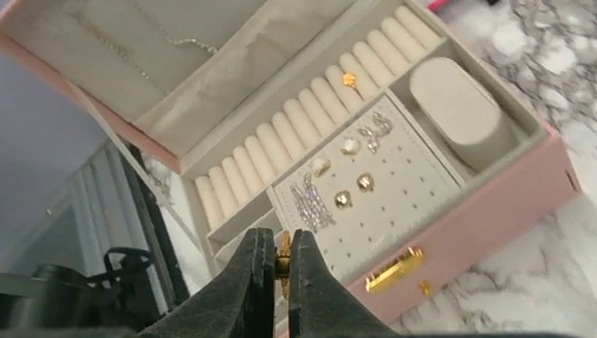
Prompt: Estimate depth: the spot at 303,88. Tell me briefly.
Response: Somewhere near 0.398 m.

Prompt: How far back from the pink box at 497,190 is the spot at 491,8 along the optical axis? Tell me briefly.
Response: Looks like 0.140 m.

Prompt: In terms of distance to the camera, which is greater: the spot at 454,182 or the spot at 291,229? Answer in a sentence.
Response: That's the spot at 291,229.

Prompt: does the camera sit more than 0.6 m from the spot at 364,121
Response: No.

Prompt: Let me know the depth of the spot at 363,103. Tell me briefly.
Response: 0.346 m, roughly.

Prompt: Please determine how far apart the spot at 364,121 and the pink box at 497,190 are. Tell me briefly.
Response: roughly 0.103 m

